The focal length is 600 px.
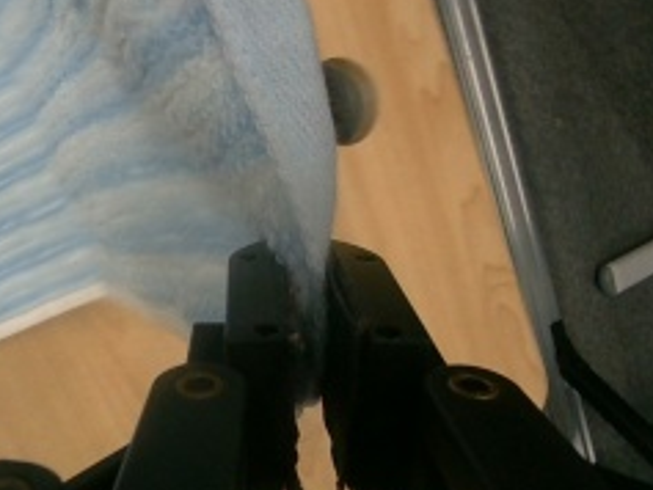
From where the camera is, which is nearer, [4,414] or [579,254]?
[4,414]

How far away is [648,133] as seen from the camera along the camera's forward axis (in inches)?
60.60

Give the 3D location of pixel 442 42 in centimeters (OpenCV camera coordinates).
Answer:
(7.0, -12.6, 39.0)

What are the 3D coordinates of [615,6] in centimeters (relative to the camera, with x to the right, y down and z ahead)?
(63.8, -53.2, 145.9)

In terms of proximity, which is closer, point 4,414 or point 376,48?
point 4,414

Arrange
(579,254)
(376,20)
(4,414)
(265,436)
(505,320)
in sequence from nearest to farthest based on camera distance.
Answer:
1. (265,436)
2. (4,414)
3. (376,20)
4. (505,320)
5. (579,254)

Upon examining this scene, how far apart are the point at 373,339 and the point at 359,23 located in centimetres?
31.2

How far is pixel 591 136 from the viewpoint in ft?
4.710

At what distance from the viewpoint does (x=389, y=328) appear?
0.268 ft

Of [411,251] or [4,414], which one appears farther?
[411,251]

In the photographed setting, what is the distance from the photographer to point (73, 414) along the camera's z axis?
27.6cm

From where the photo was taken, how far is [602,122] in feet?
4.770

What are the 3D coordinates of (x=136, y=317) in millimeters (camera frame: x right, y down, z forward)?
(-96, 37, 291)

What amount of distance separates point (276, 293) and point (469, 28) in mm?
361

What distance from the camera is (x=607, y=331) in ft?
4.922

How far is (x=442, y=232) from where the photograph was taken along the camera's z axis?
0.393m

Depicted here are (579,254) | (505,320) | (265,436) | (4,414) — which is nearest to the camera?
(265,436)

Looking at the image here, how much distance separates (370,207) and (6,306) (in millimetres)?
208

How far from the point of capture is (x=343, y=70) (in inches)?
13.86

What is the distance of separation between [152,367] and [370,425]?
0.239m

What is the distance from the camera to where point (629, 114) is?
1.500 meters

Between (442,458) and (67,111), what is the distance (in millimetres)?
247

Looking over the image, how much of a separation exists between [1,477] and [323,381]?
51 mm
